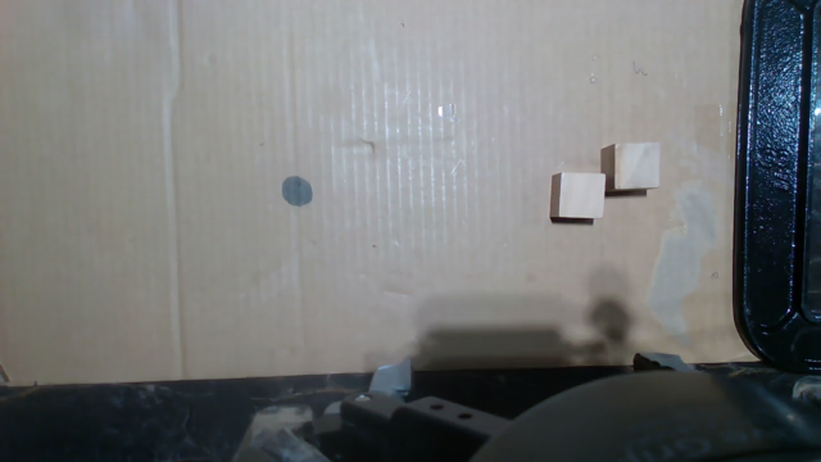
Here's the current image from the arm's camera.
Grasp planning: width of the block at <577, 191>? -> 3.3 cm
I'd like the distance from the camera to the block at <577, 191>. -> 38.8 cm
